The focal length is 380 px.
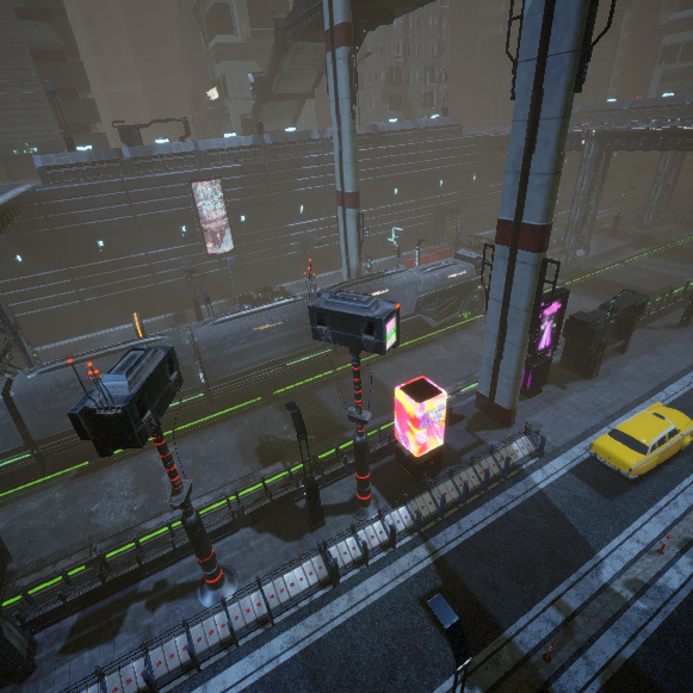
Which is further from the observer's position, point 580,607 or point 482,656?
point 580,607

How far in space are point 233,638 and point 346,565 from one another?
13.9 ft

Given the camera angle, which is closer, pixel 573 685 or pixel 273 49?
pixel 573 685

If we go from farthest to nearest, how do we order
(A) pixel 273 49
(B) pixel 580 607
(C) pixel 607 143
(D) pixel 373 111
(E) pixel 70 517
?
(D) pixel 373 111
(C) pixel 607 143
(A) pixel 273 49
(E) pixel 70 517
(B) pixel 580 607

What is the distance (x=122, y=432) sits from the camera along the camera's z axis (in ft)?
27.5

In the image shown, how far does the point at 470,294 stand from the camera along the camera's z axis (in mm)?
29363

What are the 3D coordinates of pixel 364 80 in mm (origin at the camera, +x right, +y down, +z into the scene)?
(2627, -40357, 57015)

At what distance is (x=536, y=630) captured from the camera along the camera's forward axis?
1227 cm

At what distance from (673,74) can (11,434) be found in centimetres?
9191

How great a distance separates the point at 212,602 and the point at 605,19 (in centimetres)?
9169

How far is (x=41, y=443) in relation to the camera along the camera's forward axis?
709 inches

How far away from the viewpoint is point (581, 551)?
46.9 ft

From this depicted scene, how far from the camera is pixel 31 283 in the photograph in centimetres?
2907

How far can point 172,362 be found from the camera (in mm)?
10147

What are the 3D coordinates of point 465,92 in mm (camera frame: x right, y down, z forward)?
(21798, -46743, 69875)

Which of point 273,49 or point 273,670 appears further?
point 273,49

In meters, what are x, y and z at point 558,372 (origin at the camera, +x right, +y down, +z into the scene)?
(12.84, 1.56, 23.72)

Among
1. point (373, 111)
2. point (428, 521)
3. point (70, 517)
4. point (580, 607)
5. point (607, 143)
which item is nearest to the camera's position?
point (580, 607)

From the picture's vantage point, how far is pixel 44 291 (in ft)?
97.5

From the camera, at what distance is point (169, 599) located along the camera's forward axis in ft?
44.3

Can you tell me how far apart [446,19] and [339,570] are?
226 ft

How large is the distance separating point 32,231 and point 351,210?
2416 cm

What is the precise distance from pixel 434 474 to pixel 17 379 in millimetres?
20142
